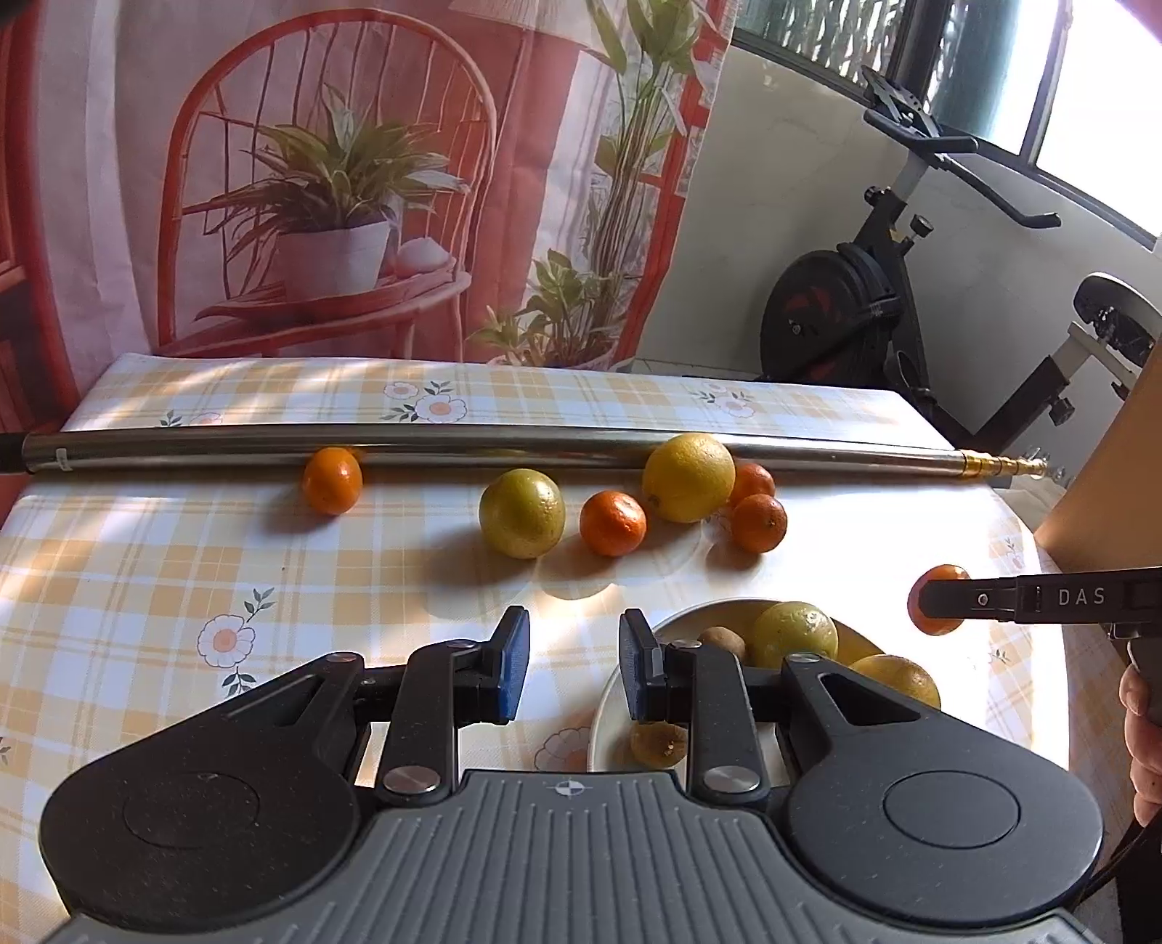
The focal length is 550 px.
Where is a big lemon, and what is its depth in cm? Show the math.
Pixel: (688, 480)
Opposite edges: (669, 440), (707, 515)
Size in the image = √((707 - 669)² + (515 - 440)²) = 84 px
True size ≈ 5.3 cm
Distance from the camera = focal length · true size / size in the image = 550 · 5.3 / 84 = 34.7 cm
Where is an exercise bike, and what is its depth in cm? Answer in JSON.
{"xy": [841, 322], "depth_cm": 115.3}
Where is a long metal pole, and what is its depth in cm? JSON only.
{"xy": [276, 444], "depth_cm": 29.9}
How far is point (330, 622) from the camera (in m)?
0.245
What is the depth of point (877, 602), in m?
0.331
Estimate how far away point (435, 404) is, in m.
0.400
